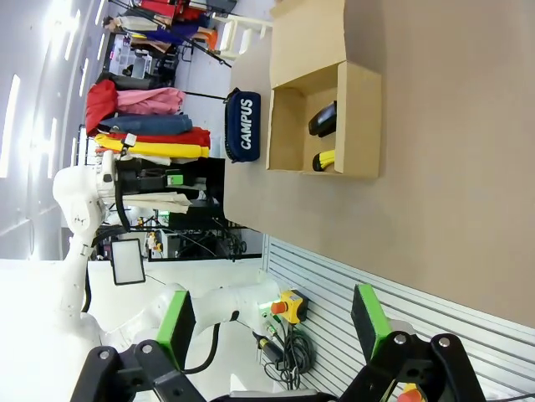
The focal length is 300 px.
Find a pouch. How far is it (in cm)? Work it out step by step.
Position in the image: (243, 125)
Opposite edges: (241, 162), (243, 91)
Apparent size = sqrt((243 - 241)^2 + (162 - 91)^2) = 71 px
Real size: about 20.7 cm
Distance = focal length * real size / apparent size = 300 * 20.7 / 71 = 87.5 cm
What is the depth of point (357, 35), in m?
0.51
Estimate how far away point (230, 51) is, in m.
2.52
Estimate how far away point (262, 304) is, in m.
0.95
